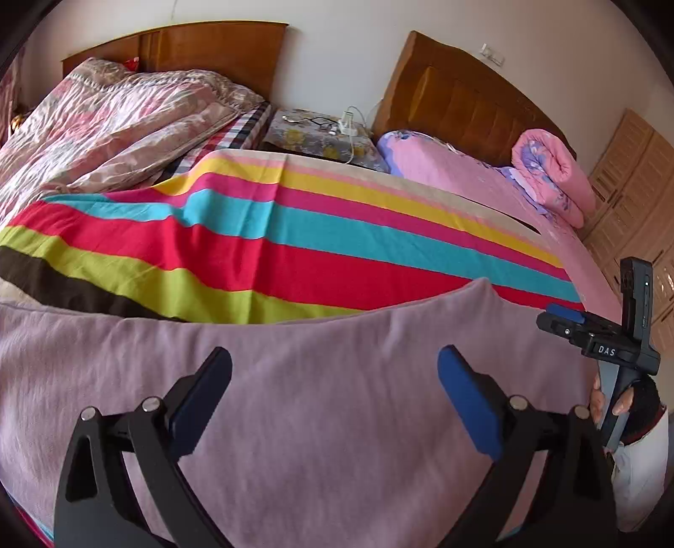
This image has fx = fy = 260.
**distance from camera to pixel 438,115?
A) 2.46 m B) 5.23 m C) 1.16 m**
C) 1.16 m

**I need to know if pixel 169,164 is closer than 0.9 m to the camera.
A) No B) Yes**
B) Yes

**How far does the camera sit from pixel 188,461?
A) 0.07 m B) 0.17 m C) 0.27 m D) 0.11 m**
D) 0.11 m

